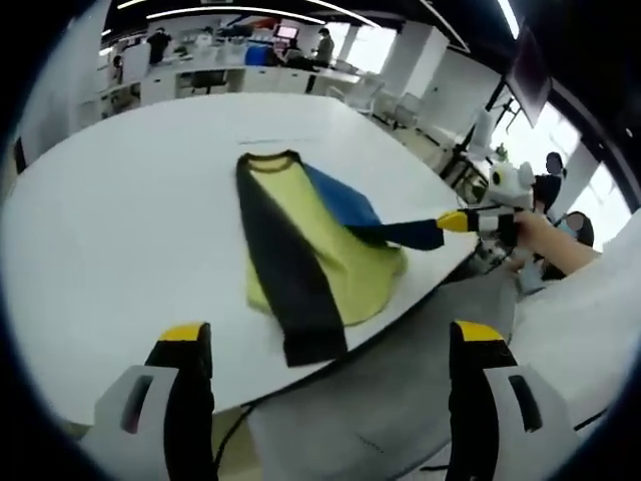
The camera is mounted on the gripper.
the point at (x=198, y=364) distance from the point at (x=337, y=142) (cm):
73.6
the point at (x=387, y=98) depth estimate (cm):
298.8
point-to-point distance the point at (x=436, y=232)–the point at (x=459, y=131) (cm):
497.4
the point at (x=387, y=98) to the point at (x=450, y=257) straight line (cm):
353.4
depth of the point at (x=436, y=232) (cm):
30.6
closest to lens, the point at (x=459, y=131) or the point at (x=337, y=142):
point at (x=337, y=142)
